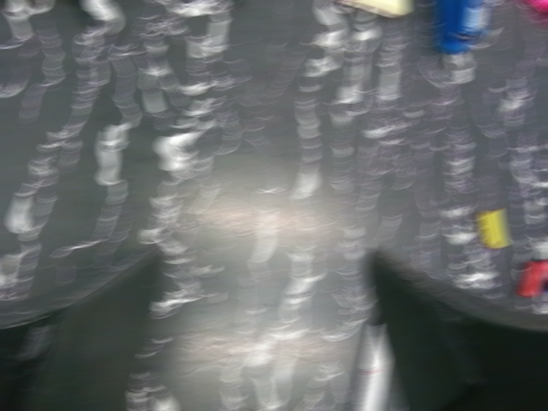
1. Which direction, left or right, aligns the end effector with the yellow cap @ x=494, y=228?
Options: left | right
right
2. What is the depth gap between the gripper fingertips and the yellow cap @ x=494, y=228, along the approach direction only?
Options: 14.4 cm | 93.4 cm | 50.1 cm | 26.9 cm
14.4 cm
